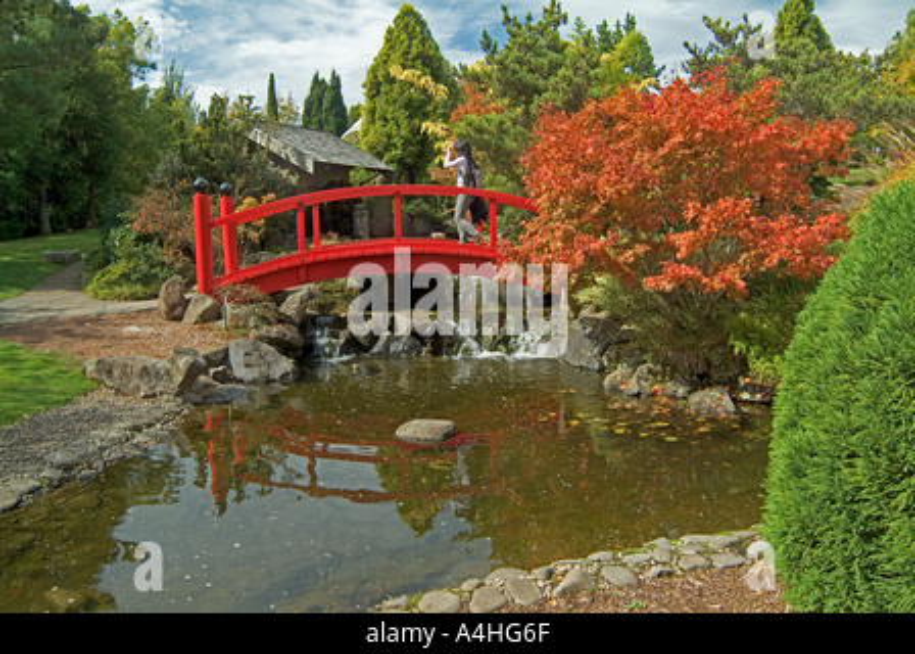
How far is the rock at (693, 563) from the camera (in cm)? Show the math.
Opposite edges: (677, 566), (709, 560)
Real span: about 18.5 cm
Span in pixels = sqrt((709 - 677)^2 + (566 - 560)^2) = 33 px
Focal length: about 700 px
Distance = focal length * real span / span in pixels = 700 * 18.5 / 33 = 392.4 cm
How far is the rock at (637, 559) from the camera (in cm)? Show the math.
Opposite edges: (623, 562), (651, 557)
Real span: about 16.5 cm
Span in pixels = sqrt((651 - 623)^2 + (562 - 557)^2) = 28 px
Distance = focal length * real span / span in pixels = 700 * 16.5 / 28 = 412.5 cm
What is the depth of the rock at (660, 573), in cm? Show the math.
Opposite edges: (641, 578), (674, 570)
Real span: about 18.9 cm
Span in pixels = sqrt((674 - 641)^2 + (578 - 570)^2) = 34 px
Distance = focal length * real span / span in pixels = 700 * 18.9 / 34 = 389.1 cm
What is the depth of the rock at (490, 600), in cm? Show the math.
Opposite edges: (469, 601), (508, 601)
Real span: about 20.6 cm
Span in pixels = 508 - 469 = 39 px
Distance = focal length * real span / span in pixels = 700 * 20.6 / 39 = 369.7 cm
